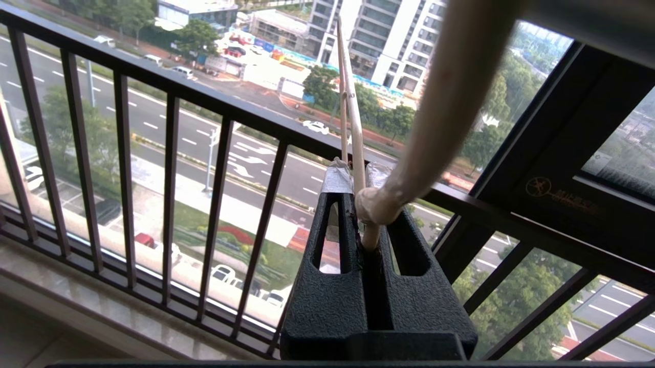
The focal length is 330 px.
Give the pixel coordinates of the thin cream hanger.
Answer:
[355, 127]

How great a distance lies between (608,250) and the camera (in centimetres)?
59.7
